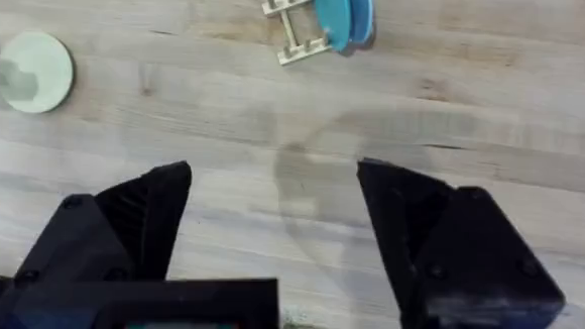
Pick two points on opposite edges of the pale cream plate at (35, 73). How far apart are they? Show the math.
Real span ≈ 11.5 cm
Edges: (34, 31), (34, 112)
Span in the image = 112 − 31 = 81 px
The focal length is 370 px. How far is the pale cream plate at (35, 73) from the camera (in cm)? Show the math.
Depth = focal length × real span / span in the image = 370 × 11.5 / 81 = 52.5 cm
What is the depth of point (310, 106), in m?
0.49
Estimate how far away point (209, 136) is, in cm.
50.6
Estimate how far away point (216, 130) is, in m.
0.51
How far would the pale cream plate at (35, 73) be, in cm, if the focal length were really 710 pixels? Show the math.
Depth = focal length × real span / span in the image = 710 × 11.5 / 81 = 100.8 cm
